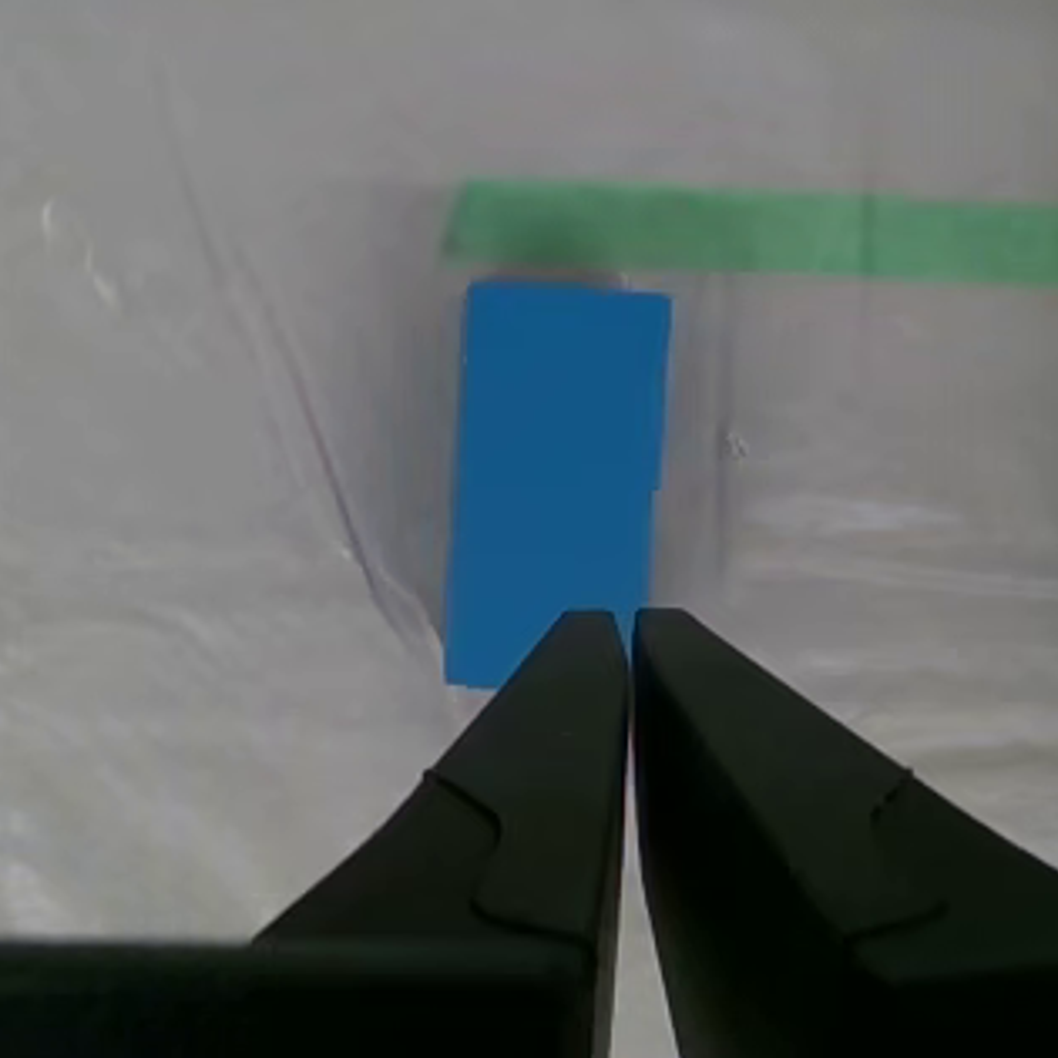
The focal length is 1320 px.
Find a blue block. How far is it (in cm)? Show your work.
Pixel: (559, 481)
Endpoints: (454, 482), (656, 494)
Size in the image = √((656 − 454)² + (494 − 482)²) = 202 px
Real size ≈ 4.0 cm
Depth = focal length × real size / size in the image = 1320 × 4.0 / 202 = 26.1 cm
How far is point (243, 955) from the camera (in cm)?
3.4
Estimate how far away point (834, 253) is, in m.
0.297
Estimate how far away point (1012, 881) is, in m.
0.062
